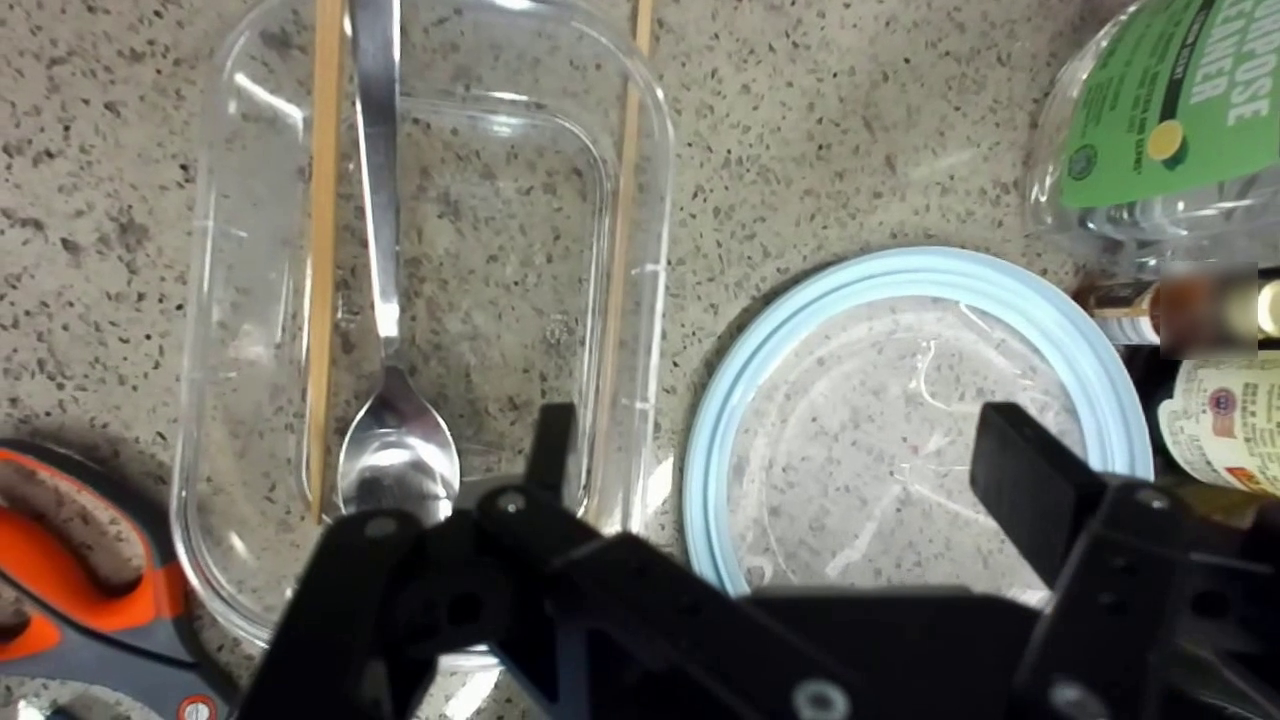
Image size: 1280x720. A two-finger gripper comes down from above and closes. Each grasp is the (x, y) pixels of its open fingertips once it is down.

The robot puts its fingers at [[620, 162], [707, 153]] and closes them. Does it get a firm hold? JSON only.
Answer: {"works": true}

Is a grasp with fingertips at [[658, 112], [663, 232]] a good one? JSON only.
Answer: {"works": false, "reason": "slips"}

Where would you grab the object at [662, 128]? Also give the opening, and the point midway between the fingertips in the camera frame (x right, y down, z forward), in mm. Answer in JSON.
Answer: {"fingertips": [[614, 158], [715, 148]], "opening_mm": 38, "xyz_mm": [7, -76, 268]}

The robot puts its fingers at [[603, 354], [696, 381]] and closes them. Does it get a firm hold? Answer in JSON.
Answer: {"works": true}

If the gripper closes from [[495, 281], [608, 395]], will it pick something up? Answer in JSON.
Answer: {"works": false, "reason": "misses"}

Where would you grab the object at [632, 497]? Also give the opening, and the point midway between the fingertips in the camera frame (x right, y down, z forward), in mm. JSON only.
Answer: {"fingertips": [[612, 260], [686, 486]], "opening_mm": 88, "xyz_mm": [2, 5, 270]}

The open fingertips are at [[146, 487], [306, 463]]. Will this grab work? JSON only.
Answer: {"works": true}

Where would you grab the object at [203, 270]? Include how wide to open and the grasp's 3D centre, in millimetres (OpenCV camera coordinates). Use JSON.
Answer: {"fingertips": [[170, 433], [271, 406]], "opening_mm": 30, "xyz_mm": [-131, 18, 227]}

